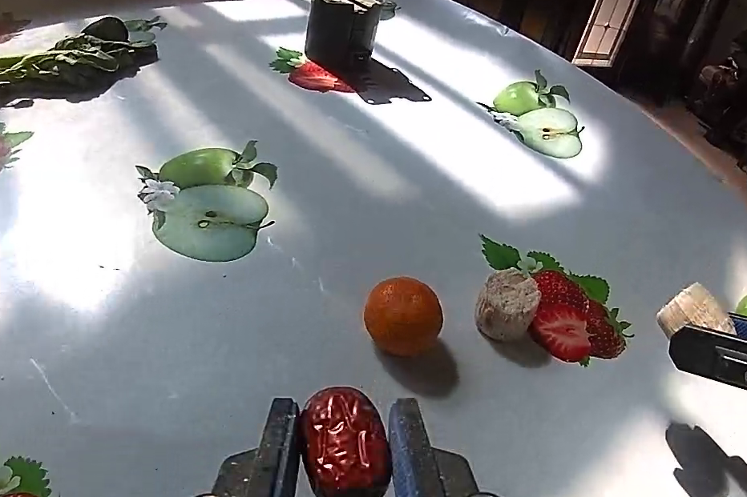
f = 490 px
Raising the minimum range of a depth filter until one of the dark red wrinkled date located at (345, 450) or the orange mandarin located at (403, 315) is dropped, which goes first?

the dark red wrinkled date

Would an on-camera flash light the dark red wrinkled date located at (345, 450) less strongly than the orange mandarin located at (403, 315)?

no

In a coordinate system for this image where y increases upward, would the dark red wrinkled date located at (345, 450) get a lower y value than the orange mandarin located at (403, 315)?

yes

